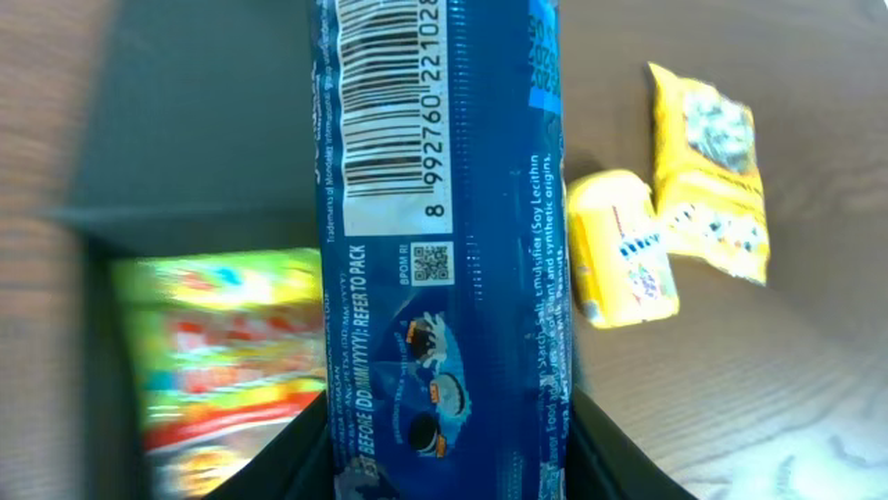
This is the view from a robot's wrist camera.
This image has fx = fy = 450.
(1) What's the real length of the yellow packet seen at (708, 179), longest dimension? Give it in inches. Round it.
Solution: The estimated length of the yellow packet seen at (708, 179) is 6 inches.
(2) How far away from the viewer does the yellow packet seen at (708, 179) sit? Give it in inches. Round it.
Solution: From the viewpoint of this photo, the yellow packet seen at (708, 179) is 14 inches away.
